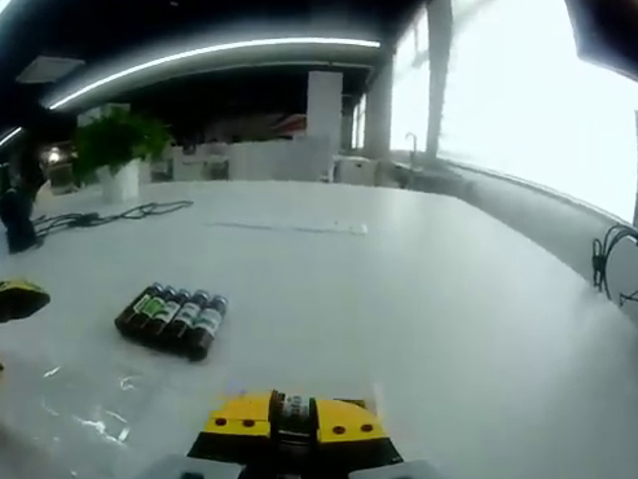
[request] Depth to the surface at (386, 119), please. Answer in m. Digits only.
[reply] 3.60
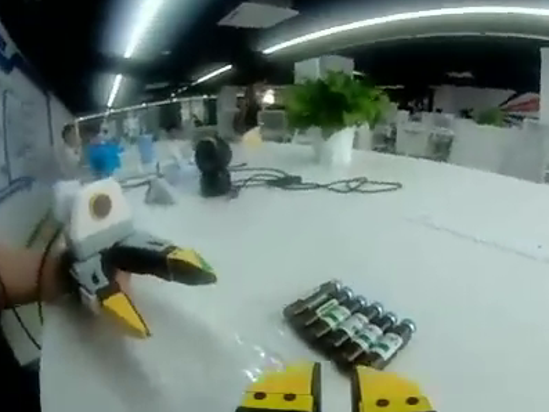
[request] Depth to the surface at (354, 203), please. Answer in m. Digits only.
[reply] 0.56
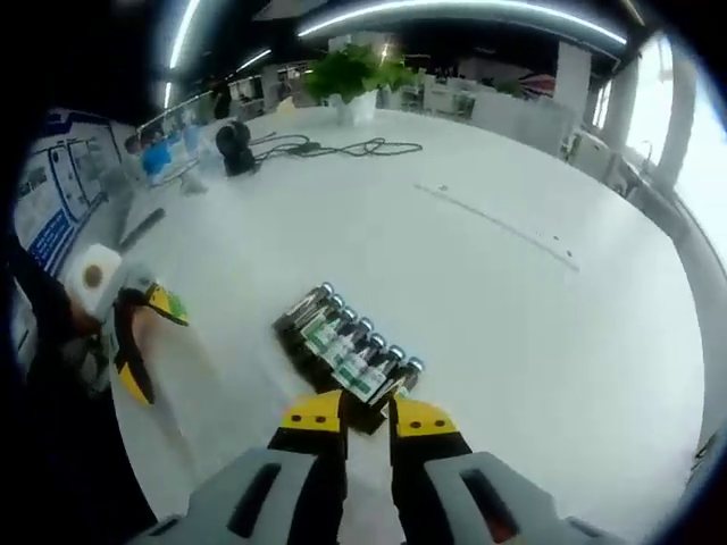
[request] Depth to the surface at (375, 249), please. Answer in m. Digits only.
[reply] 0.28
